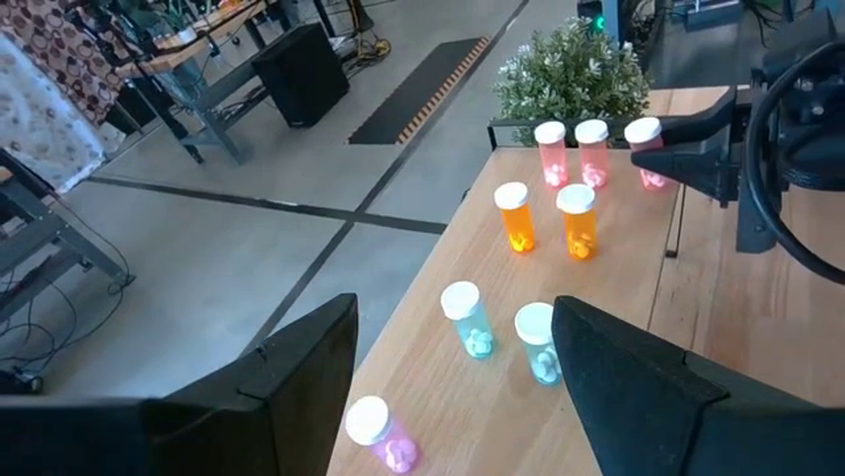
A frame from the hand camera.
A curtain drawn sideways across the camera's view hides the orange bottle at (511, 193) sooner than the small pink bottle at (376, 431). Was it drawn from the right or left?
right
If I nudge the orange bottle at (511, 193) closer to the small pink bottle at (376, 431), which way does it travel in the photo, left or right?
left
